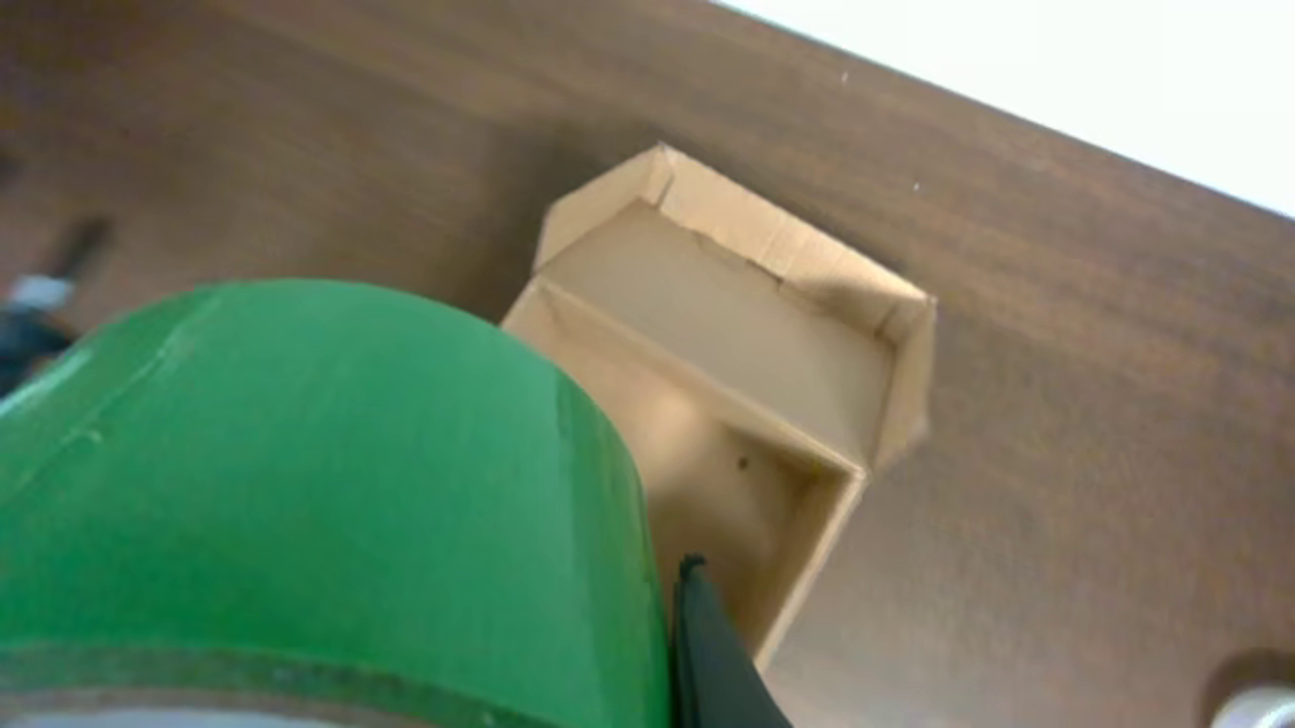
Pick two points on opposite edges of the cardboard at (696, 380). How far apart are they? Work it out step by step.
Physical span ≈ 19.7 cm
Opposite edges: (534, 269), (861, 493)
Apparent span = √((861 - 534)² + (493 - 269)²) = 396 px
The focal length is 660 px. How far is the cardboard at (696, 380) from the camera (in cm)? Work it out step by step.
Depth = focal length × physical span / apparent span = 660 × 19.7 / 396 = 32.8 cm
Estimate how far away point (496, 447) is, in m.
0.071
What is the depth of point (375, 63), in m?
0.484
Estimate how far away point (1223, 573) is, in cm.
39.3
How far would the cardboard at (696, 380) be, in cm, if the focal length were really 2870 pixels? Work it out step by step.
Depth = focal length × physical span / apparent span = 2870 × 19.7 / 396 = 142.8 cm
